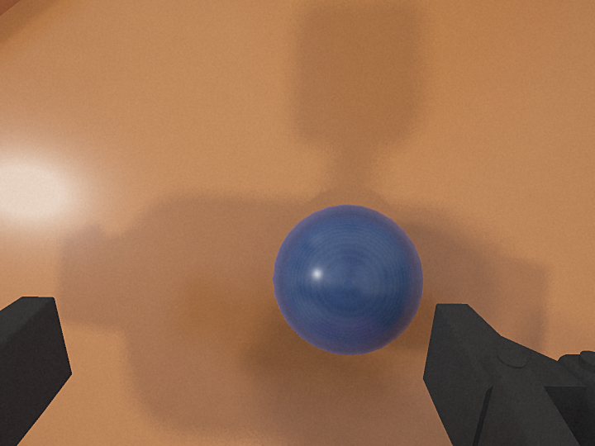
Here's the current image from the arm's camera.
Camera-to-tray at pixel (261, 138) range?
14.0 cm
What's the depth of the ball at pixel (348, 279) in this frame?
9.1 cm
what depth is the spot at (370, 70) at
13.7 cm
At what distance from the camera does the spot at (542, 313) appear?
12.6 cm
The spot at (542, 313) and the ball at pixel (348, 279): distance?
7.8 cm
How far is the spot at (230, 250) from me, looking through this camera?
13.8 cm
